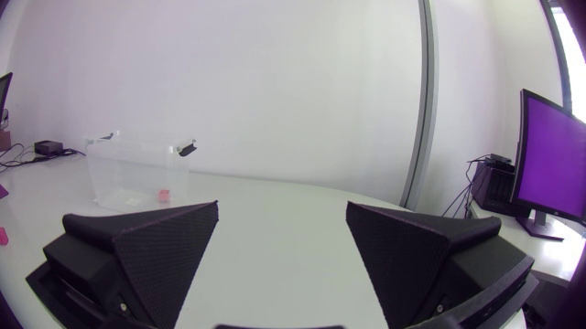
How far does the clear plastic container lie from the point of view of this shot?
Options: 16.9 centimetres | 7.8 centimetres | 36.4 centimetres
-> 36.4 centimetres
